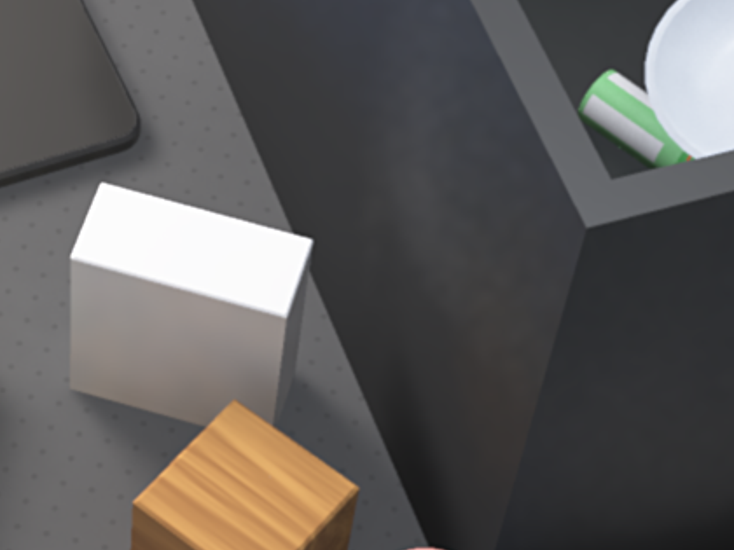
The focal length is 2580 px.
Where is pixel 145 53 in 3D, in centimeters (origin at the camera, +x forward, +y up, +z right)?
(92.8, 8.0, -8.0)

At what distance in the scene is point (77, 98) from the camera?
902 millimetres

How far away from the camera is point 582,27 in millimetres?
950

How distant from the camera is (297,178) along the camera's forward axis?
2.836 feet

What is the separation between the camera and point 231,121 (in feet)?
2.997

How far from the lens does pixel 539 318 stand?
2.208ft

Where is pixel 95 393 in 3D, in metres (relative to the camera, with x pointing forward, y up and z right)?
(0.841, -0.039, -0.089)

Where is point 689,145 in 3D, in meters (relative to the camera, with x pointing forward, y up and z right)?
(0.880, 0.044, 0.109)

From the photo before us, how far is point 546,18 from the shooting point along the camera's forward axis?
951 mm

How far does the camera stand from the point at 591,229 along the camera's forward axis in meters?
0.627

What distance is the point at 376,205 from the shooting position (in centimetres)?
78.6

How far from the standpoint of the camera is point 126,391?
32.86 inches
